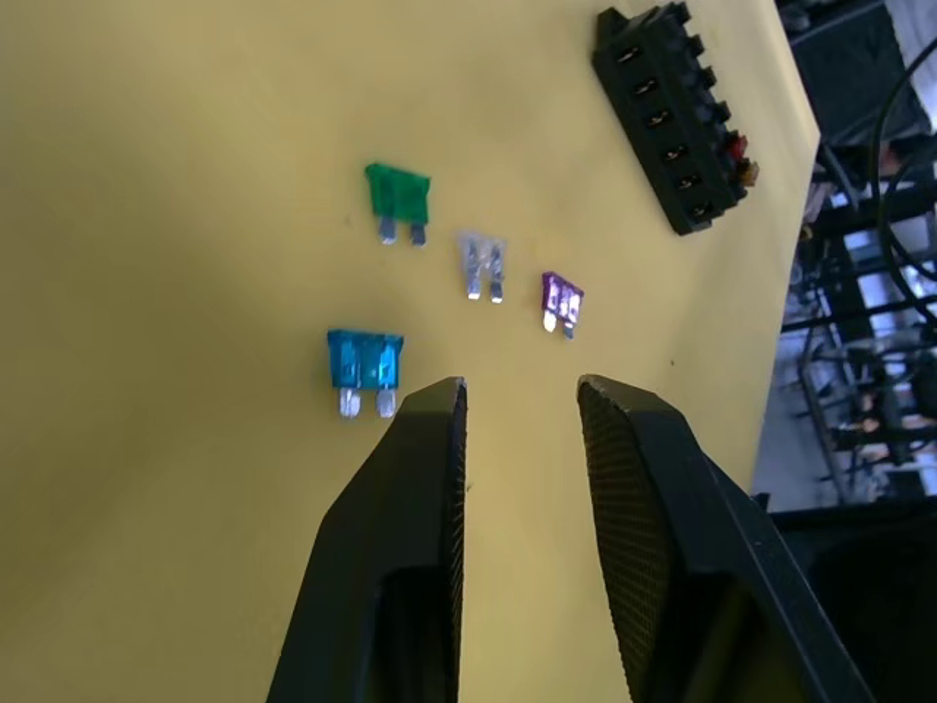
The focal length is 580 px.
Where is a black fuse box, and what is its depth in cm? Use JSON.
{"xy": [646, 57], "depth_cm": 23.3}
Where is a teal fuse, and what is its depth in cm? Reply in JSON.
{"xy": [362, 358], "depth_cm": 12.6}
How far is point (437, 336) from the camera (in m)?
0.15
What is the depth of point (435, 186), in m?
0.16
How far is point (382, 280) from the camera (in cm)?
14.2
